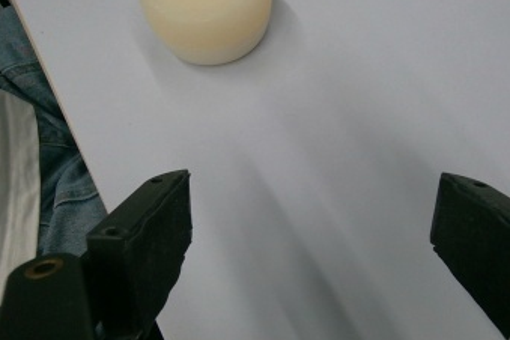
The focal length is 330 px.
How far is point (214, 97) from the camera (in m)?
0.172
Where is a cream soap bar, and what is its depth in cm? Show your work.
Position in the image: (208, 17)
Edges: (149, 24), (267, 24)
Size in the image = 267 - 149 = 118 px
Real size ≈ 5.7 cm
Distance = focal length * real size / size in the image = 330 * 5.7 / 118 = 15.9 cm
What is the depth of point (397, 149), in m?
0.156
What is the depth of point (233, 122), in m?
0.166
